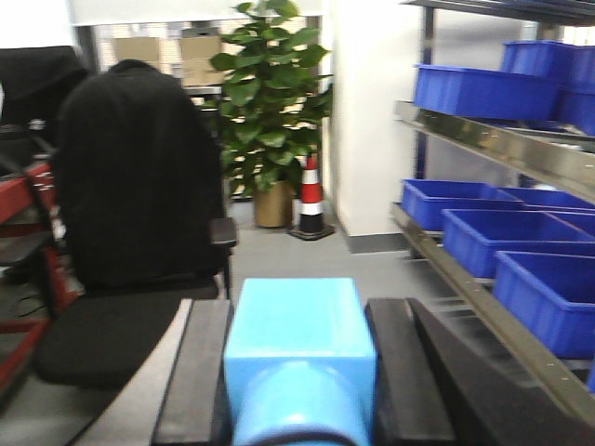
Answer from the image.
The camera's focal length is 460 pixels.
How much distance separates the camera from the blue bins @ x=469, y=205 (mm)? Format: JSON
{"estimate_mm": 2099}

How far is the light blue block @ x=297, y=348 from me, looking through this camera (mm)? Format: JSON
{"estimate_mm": 87}

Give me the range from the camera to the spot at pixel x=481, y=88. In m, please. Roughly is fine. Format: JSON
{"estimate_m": 1.75}

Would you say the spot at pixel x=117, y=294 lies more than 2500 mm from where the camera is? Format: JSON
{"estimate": false}

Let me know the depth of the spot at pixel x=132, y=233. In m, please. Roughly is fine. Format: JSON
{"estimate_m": 1.48}

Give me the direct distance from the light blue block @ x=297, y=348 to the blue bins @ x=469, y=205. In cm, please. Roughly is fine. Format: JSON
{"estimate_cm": 216}

